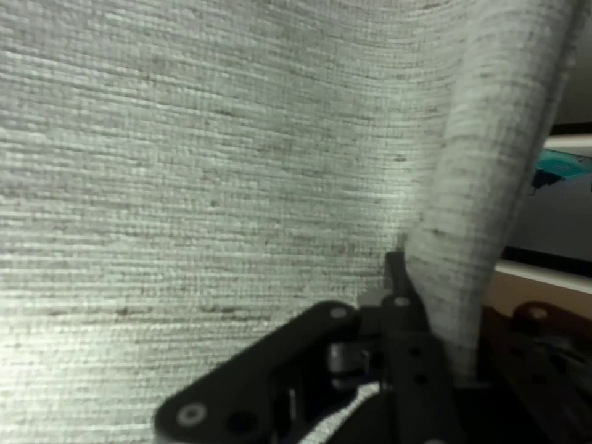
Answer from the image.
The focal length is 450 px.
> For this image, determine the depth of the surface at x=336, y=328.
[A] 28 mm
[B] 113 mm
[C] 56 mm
[B] 113 mm
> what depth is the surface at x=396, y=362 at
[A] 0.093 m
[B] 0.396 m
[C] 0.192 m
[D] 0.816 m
[A] 0.093 m
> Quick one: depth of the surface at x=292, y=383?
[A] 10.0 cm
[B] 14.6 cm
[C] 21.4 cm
[A] 10.0 cm
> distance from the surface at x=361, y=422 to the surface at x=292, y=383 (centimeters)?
1.9 cm
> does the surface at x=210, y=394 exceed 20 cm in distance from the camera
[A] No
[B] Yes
[A] No
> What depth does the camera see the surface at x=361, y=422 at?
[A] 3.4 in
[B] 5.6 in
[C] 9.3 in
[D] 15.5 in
[A] 3.4 in
